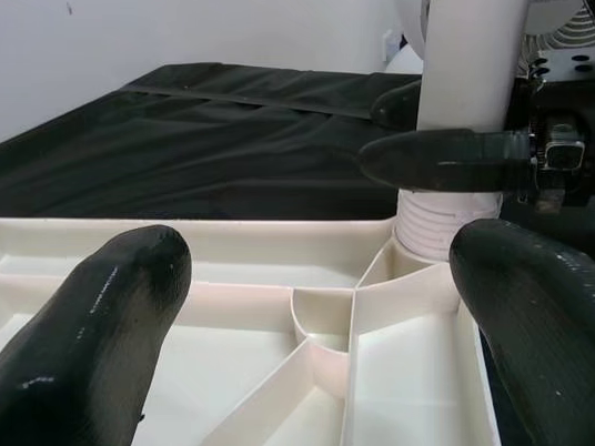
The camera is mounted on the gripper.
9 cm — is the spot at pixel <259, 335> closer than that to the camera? no
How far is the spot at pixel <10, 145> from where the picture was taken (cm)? 43.3 cm
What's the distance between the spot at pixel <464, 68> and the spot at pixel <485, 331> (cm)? 11.1 cm
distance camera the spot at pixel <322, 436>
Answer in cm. 17.1 cm
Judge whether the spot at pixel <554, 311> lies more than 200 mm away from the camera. no
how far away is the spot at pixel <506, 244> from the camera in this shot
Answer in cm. 8.4 cm
